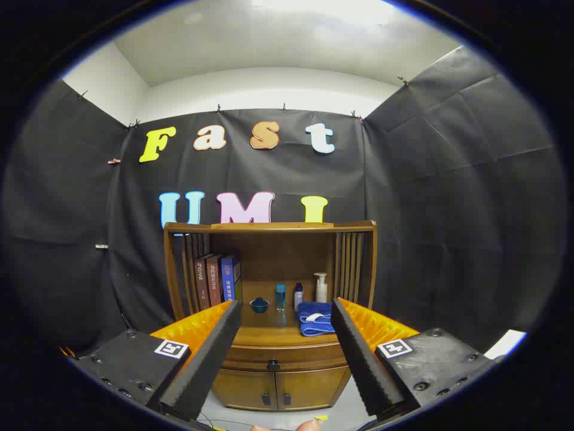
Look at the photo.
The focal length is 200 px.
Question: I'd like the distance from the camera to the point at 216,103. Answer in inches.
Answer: Approximately 45.5 inches.

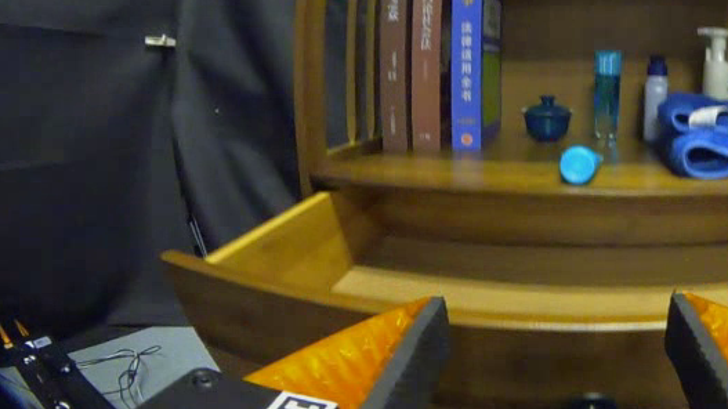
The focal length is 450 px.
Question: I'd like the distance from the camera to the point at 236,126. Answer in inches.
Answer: Approximately 45.7 inches.

